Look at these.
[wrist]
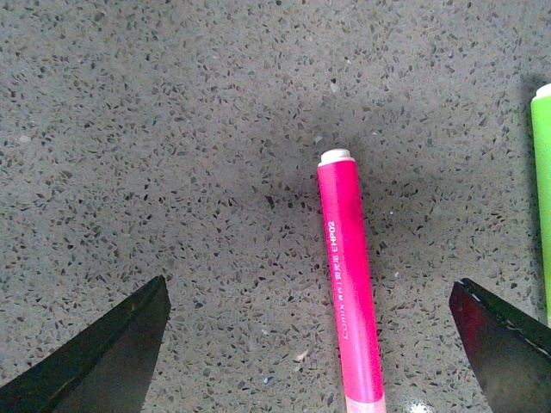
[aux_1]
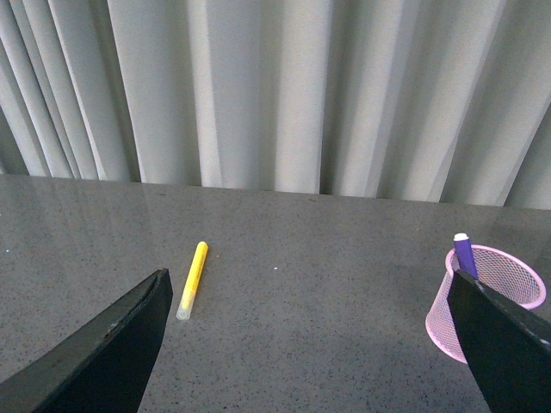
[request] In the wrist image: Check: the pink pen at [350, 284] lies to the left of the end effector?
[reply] No
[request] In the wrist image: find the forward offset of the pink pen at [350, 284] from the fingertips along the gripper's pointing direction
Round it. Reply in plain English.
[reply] Close to 0.02 m.
